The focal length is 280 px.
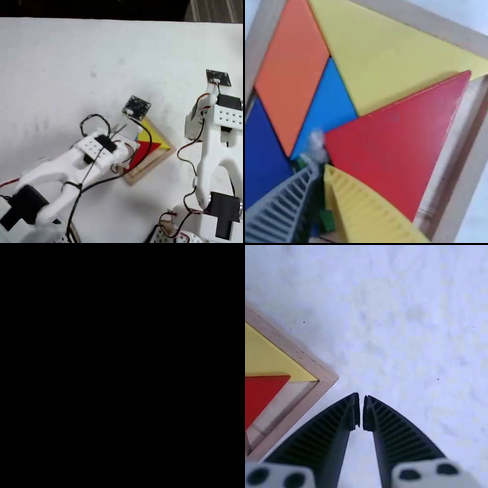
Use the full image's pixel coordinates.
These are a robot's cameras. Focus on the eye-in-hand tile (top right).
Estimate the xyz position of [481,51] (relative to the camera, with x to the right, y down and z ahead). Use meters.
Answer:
(0.051, -0.031, 0.132)

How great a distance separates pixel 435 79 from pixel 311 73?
55mm

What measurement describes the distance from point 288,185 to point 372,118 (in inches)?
1.72

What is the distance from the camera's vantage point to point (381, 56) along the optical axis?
124 millimetres

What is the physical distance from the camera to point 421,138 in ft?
0.401

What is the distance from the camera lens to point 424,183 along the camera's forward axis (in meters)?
0.124

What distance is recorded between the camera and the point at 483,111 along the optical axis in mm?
135

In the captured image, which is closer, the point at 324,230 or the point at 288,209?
the point at 288,209

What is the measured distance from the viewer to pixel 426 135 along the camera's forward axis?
0.401 ft

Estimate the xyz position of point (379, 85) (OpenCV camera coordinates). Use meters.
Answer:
(0.006, -0.016, 0.124)

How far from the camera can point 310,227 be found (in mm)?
99

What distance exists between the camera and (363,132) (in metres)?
0.121

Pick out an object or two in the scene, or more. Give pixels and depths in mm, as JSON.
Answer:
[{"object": "large red triangle", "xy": [403, 147], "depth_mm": 122}, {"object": "dark blue triangle", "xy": [256, 168], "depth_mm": 119}, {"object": "orange parallelogram", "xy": [291, 72], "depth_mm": 119}, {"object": "large yellow triangle", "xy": [384, 59], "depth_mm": 125}, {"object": "light blue triangle", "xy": [328, 109], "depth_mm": 121}]

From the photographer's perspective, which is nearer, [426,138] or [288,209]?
[288,209]

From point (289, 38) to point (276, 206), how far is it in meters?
0.069

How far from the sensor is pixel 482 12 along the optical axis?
0.141m

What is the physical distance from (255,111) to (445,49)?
3.43 inches
